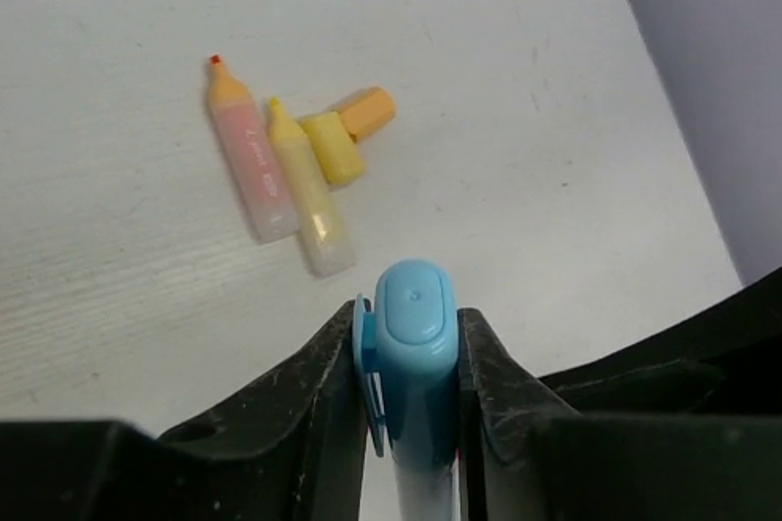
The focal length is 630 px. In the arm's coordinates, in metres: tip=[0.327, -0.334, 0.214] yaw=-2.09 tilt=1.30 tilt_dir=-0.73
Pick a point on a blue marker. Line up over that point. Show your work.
Blue marker: pixel (408, 340)
Where the gripper would land: (184, 395)
Offset right in the picture ≈ -0.025 m (as if seen from straight overhead; perspective puts the point's pixel right of the landing spot)
Offset up in the picture ≈ -0.013 m (as if seen from straight overhead; perspective puts the point's pixel above the landing spot)
Picture right, in the arm's axes = (cos(yaw), sin(yaw)) = (cos(-2.09), sin(-2.09)) = (-0.496, -0.868)
Picture up, in the arm's axes = (-sin(yaw), cos(yaw)) = (0.868, -0.496)
Move = offset right × picture right + offset up × picture up = -0.025 × (-0.496, -0.868) + (-0.013) × (0.868, -0.496) = (0.001, 0.028) m
New position = tip + move = (0.327, -0.334) + (0.001, 0.028) = (0.328, -0.306) m
Length of the move = √(0.001² + 0.028²) = 0.028 m
Already lined up (within 0.02 m)? 0.028 ≥ 0.02, so no
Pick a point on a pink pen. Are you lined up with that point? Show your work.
Pink pen: pixel (231, 104)
Where the gripper would land: (184, 395)
Offset right in the picture ≈ -0.003 m
Offset up in the picture ≈ 0.148 m
Picture right, in the arm's axes = (cos(yaw), sin(yaw)) = (cos(-2.09), sin(-2.09)) = (-0.496, -0.868)
Picture up, in the arm's axes = (-sin(yaw), cos(yaw)) = (0.868, -0.496)
Move = offset right × picture right + offset up × picture up = -0.003 × (-0.496, -0.868) + 0.148 × (0.868, -0.496) = (0.130, -0.071) m
New position = tip + move = (0.327, -0.334) + (0.130, -0.071) = (0.457, -0.405) m
Length of the move = √(0.130² + (-0.071)²) = 0.148 m
Lined up (within 0.02 m)? 0.148 ≥ 0.02, so no
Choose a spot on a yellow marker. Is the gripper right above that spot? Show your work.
Yellow marker: pixel (324, 231)
Where the gripper would land: (184, 395)
Offset right in the picture ≈ 0.057 m
Offset up in the picture ≈ 0.091 m
Picture right, in the arm's axes = (cos(yaw), sin(yaw)) = (cos(-2.09), sin(-2.09)) = (-0.496, -0.868)
Picture up, in the arm's axes = (-sin(yaw), cos(yaw)) = (0.868, -0.496)
Move = offset right × picture right + offset up × picture up = 0.057 × (-0.496, -0.868) + 0.091 × (0.868, -0.496) = (0.051, -0.095) m
New position = tip + move = (0.327, -0.334) + (0.051, -0.095) = (0.378, -0.429) m
Length of the move = √(0.051² + (-0.095)²) = 0.108 m
Lined up (within 0.02 m)? 0.108 ≥ 0.02, so no
